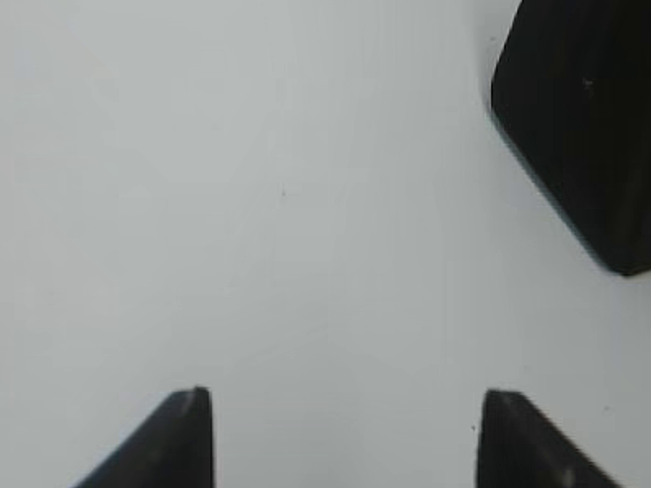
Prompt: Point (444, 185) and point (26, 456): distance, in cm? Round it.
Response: 26 cm

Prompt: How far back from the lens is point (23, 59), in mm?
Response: 552 mm

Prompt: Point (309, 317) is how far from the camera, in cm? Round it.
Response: 40 cm

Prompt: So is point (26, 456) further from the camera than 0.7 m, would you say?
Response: no

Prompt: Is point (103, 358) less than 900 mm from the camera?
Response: yes

